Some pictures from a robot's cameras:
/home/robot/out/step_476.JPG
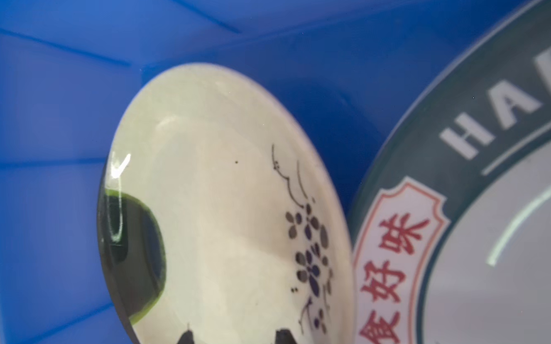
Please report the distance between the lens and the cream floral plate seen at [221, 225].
about 5.2 inches
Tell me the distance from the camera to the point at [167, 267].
about 6.0 inches
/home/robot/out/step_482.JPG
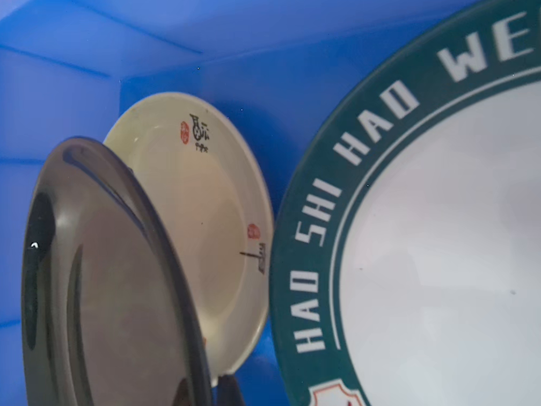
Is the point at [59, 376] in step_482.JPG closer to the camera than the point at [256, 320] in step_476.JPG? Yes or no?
no
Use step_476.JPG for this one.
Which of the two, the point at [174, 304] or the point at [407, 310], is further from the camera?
the point at [174, 304]
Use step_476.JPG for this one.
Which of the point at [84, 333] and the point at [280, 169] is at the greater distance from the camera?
the point at [84, 333]
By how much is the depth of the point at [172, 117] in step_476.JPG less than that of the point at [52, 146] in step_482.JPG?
3.3 inches
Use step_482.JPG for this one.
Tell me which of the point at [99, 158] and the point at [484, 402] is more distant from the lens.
the point at [484, 402]
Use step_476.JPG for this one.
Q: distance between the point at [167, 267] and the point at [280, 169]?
about 3.7 inches
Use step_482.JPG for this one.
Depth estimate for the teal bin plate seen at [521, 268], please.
about 4.9 inches
